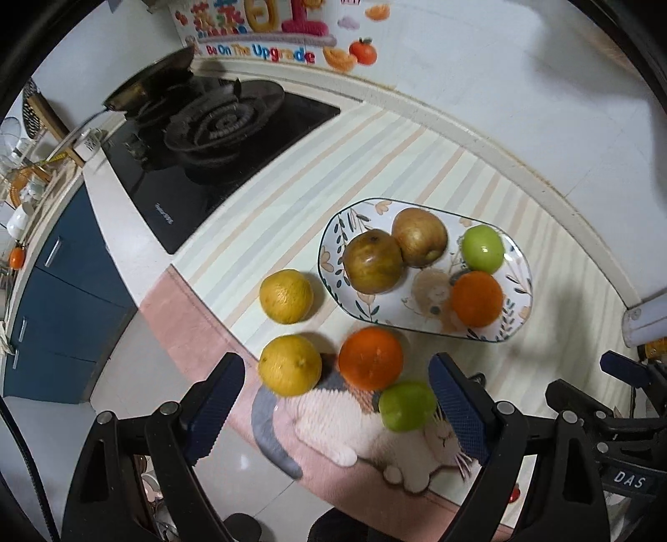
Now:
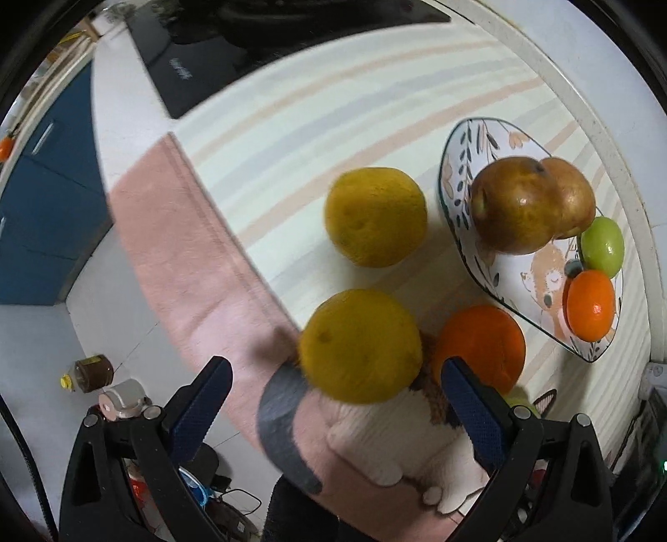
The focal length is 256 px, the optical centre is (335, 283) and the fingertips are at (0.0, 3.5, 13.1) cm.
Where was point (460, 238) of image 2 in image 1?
[338, 294]
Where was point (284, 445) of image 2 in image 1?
[271, 441]
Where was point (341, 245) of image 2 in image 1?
[270, 316]
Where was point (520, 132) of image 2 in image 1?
[384, 200]
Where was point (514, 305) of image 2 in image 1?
[390, 323]
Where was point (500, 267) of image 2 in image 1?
[380, 301]
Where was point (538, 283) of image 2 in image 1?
[421, 301]
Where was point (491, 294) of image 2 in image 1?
[366, 321]
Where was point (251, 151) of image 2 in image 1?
[221, 272]
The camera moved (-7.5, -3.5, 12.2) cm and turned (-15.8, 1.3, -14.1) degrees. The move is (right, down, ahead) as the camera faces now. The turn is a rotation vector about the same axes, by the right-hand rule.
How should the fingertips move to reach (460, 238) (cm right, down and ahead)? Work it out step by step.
Same point in image 1: (338, 294)
Lens distortion: too large to triangulate
Depth by eye ≈ 14.5 cm
Right of the camera ≈ 7.9 cm
Down from the camera ≈ -2.8 cm
Offset = (right, down, depth) − fingertips = (7.9, -2.8, 14.5) − (0.0, 3.5, 13.1) = (7.9, -6.3, 1.4) cm
Is that point where the fingertips would close? no
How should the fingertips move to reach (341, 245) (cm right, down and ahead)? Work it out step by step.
Same point in image 1: (270, 316)
Lens distortion: small
With the camera's turn undone = (270, 316) rotated by (15.8, -1.3, 14.1) degrees = (266, 228)
Shift in x = 266 − 341 = -75 px
Pixels from centre = 266 − 335 = -69 px
Depth = (focal length × move right − pixels from centre × move ahead) ÷ shift = (256 × (-7.5) − (-69) × 12.2) ÷ (-75) = (-1920 − (-841.8)) ÷ (-75) = -1078.2 ÷ (-75) = 14.4 cm
Right of the camera = (x − centre x) × depth ÷ focal length = (341 − 335) × 14.4 ÷ 256 = 0.3 cm
Down from the camera = (y − centre y) × depth ÷ focal length = (245 − 283) × 14.4 ÷ 256 = -2.1 cm
Offset = (right, down, depth) − fingertips = (0.3, -2.1, 14.4) − (0.0, 3.5, 13.1) = (0.3, -5.6, 1.3) cm
Is that point where the fingertips would close? no
